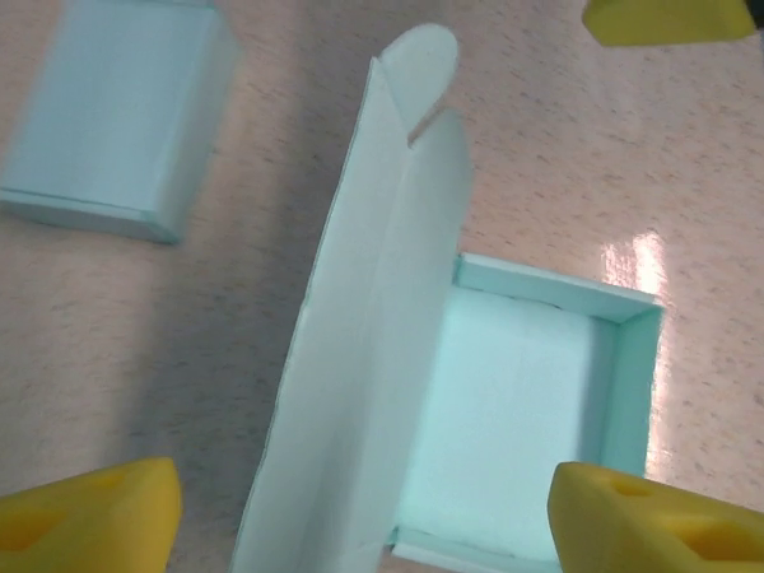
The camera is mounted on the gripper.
Prompt: how far left right up down to get on the pale teal paper box at [111, 147]
Response: Left by 15.1 cm, then up by 2.4 cm.

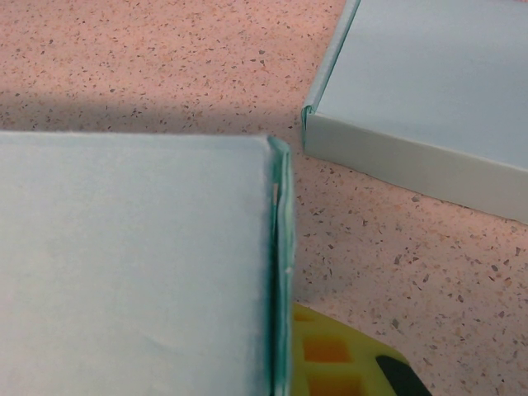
Prompt: how far left right up down to get on the box at [417, 103]
Response: Right by 7.1 cm, then up by 4.6 cm.

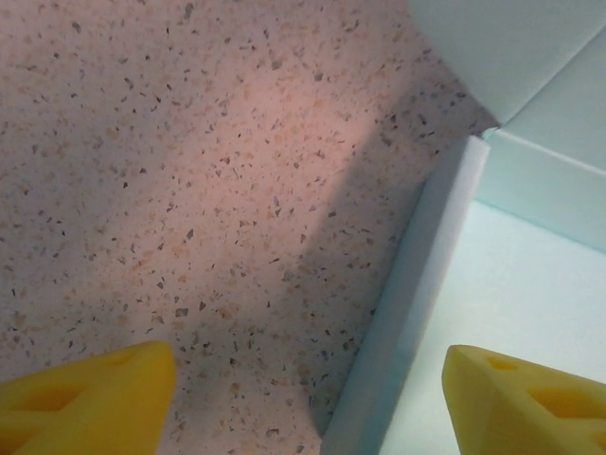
Prompt: how far left right up down to get on the box at [499, 269]
Response: Right by 6.8 cm, then up by 0.0 cm.

